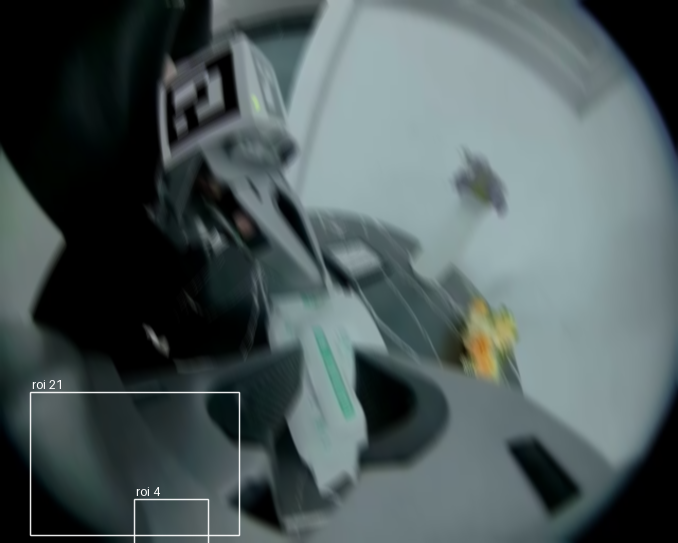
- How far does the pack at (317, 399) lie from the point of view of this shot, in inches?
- 4.3 inches
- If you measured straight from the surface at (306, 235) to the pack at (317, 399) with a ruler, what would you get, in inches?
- 5.8 inches
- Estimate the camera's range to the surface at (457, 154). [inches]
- 15.3 inches
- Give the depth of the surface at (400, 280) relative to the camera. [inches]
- 14.0 inches
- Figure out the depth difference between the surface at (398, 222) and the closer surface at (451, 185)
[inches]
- 11.4 inches
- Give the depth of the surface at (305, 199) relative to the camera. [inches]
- 27.2 inches
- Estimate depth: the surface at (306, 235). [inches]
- 6.1 inches
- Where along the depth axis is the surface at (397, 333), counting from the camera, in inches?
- 9.6 inches
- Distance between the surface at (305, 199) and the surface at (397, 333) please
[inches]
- 26.0 inches
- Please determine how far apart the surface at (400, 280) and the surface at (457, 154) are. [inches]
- 19.5 inches
